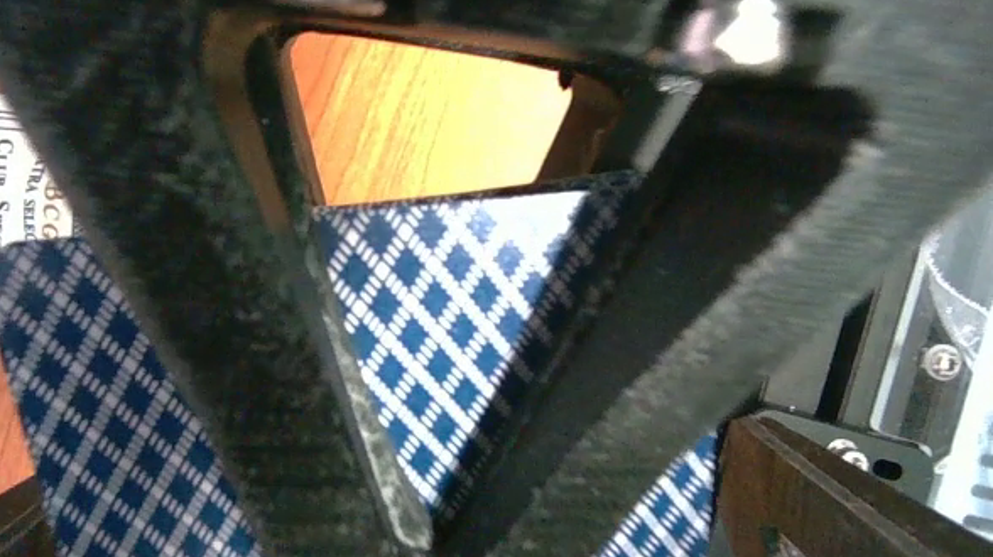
- Q: fingertip offset to the blue-checked card at pixel [434, 323] in gripper frame (inches)?
= left: 0.1; up: 1.5; back: 0.9
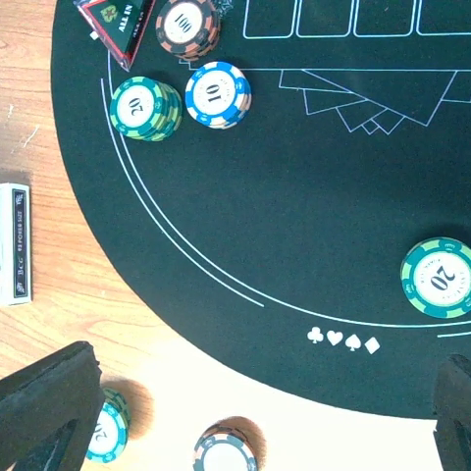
- Q: fingertip offset to the red triangle marker in gripper frame (inches)?
= left: 4.3; up: 3.6; forward: 9.3
